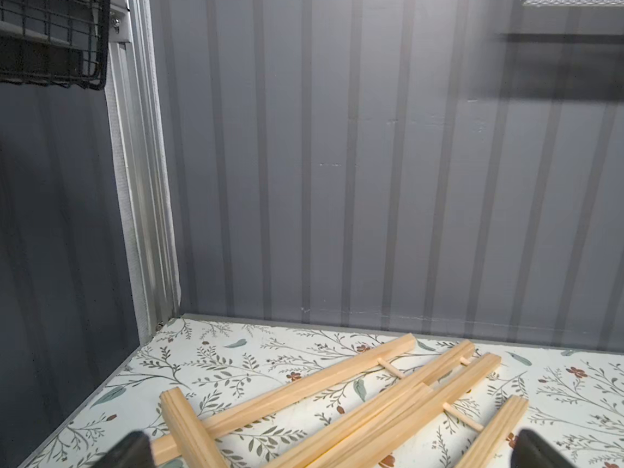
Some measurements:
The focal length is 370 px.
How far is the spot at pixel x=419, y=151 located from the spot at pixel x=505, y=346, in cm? 24.6 cm
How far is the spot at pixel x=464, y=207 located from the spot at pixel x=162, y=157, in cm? 39.0 cm
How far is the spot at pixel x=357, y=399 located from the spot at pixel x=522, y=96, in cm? 35.4 cm
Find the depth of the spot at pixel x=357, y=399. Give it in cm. 35.9 cm
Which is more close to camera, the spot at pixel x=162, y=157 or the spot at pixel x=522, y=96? the spot at pixel x=522, y=96
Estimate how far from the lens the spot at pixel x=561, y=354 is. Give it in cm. 41.9 cm
